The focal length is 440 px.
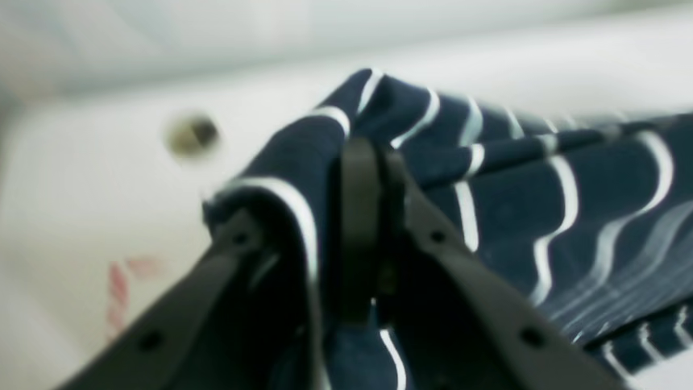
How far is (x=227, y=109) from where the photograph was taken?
0.536 m

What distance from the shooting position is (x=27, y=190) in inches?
19.22

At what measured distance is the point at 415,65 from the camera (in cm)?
55.9

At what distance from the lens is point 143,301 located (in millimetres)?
417

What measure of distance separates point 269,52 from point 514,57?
0.315 meters

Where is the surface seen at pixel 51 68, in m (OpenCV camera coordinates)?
(-0.356, -0.154, 0.525)

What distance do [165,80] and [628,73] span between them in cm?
58.1

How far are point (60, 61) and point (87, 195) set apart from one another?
0.176m

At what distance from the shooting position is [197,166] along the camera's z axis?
0.495m

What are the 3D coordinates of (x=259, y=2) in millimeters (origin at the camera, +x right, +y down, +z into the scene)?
(-102, -227, 515)

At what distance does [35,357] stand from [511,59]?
0.610 m

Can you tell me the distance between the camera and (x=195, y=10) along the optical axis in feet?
1.671

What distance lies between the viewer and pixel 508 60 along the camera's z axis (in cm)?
55.8

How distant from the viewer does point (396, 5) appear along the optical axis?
0.552m

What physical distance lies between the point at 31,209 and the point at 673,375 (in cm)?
63.5

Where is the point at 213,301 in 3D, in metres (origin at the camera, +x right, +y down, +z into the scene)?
(-0.021, 0.017, 0.070)

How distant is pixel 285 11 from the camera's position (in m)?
0.530

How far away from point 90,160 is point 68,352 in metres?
0.219

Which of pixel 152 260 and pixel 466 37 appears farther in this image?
pixel 466 37
